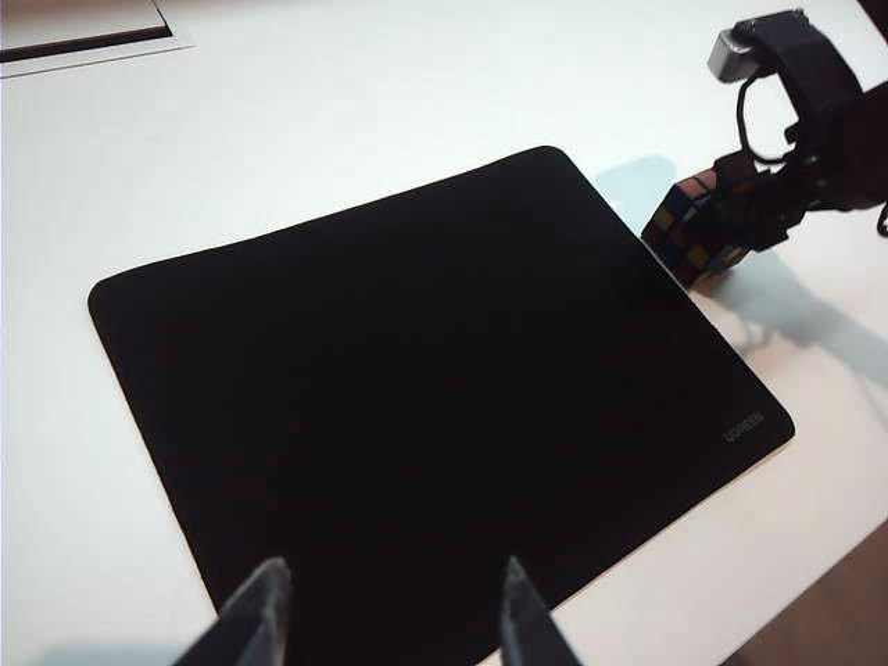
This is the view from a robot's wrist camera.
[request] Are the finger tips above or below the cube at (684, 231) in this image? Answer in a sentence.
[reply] In the image, the finger tips are below the cube at (684, 231).
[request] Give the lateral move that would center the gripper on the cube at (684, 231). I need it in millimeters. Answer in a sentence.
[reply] The lateral shift required before the jaws line up with the cube at (684, 231) is 169 mm to the right.
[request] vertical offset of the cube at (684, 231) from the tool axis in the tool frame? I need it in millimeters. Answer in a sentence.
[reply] The TCP, moving up or down in gripper coordinates to center on the cube at (684, 231), needs to go 75 mm down.
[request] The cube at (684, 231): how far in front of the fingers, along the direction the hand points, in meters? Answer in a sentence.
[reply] The approach depth from the fingertips to the cube at (684, 231) is about 0.368 m.
